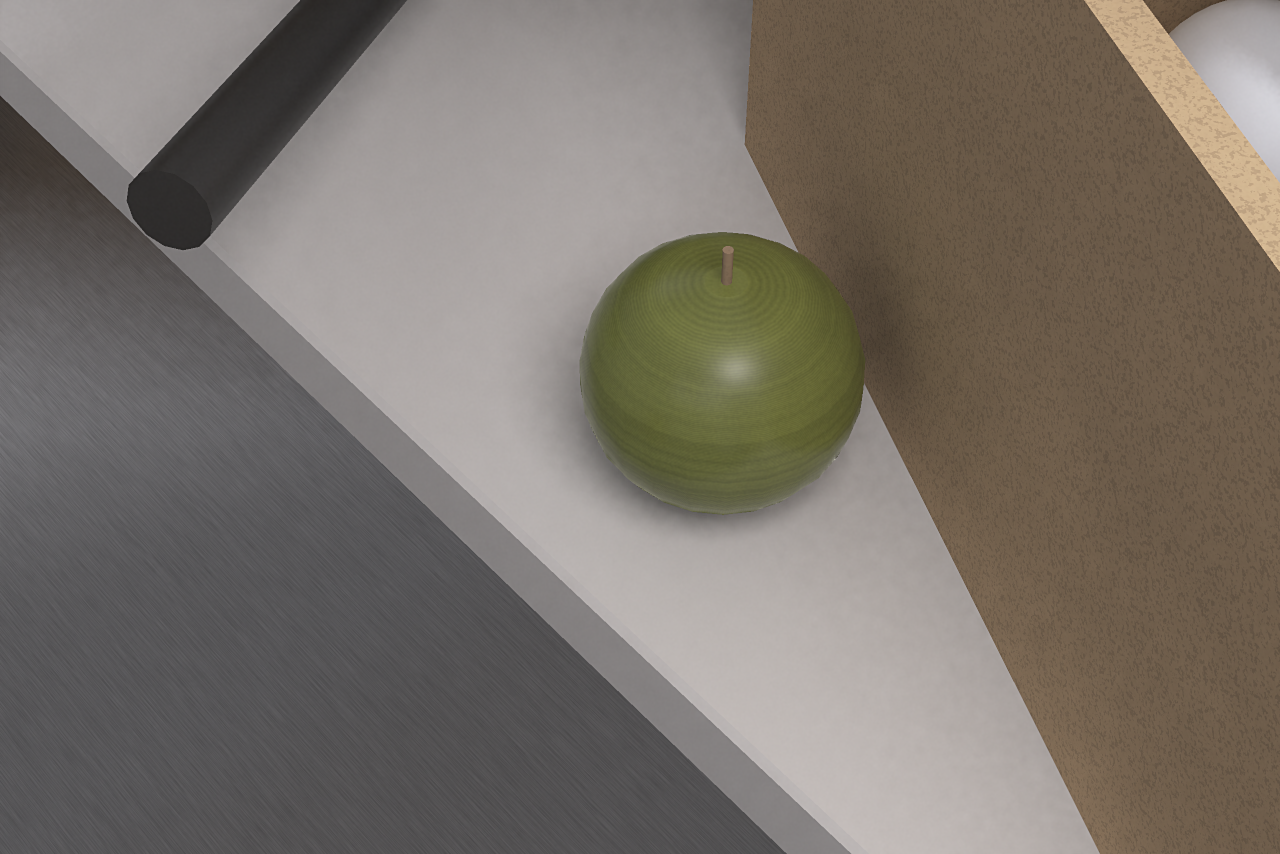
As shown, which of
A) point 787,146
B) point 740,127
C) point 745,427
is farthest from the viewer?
point 740,127

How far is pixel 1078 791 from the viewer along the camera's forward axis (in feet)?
1.368

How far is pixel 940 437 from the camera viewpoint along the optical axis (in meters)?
0.451

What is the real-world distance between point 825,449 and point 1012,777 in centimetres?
8.5

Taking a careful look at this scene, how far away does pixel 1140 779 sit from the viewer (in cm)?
38.3

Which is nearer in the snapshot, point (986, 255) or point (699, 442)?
point (986, 255)

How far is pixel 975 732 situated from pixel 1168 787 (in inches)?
2.65

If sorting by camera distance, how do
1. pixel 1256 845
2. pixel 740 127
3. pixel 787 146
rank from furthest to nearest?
pixel 740 127, pixel 787 146, pixel 1256 845

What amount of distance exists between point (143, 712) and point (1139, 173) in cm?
108.2

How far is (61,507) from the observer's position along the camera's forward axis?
1.403 meters

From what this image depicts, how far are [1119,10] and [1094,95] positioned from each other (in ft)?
0.050

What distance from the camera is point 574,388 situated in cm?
49.8

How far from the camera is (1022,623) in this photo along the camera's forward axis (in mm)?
427

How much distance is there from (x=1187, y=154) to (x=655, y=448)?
0.161 meters

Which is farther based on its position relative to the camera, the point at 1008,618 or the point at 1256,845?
the point at 1008,618

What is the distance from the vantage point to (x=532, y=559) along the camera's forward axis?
1.537ft

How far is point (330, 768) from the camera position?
1.265 m

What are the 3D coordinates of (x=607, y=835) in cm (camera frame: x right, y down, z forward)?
(-2.1, 26.5, 123.4)

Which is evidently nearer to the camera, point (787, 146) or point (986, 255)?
point (986, 255)

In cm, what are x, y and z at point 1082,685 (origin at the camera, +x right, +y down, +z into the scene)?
(9.3, 5.4, 40.1)

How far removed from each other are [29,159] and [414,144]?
118.8 centimetres

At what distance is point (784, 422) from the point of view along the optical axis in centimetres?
43.0

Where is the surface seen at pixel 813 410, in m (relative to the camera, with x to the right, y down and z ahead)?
(0.039, -0.004, 0.433)
